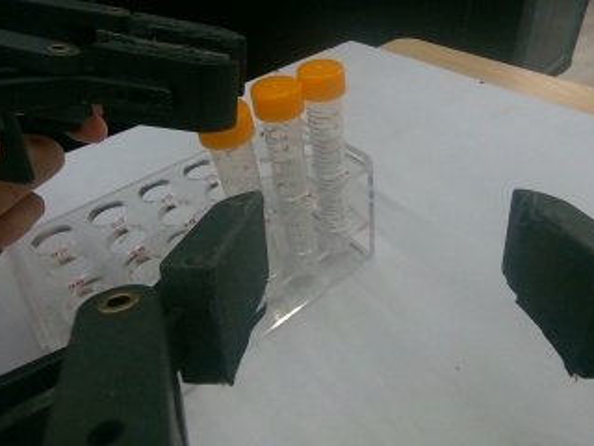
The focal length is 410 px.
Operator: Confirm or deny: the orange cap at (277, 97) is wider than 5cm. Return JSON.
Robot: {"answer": false}
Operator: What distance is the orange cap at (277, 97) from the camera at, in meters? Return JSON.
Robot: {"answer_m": 0.156}
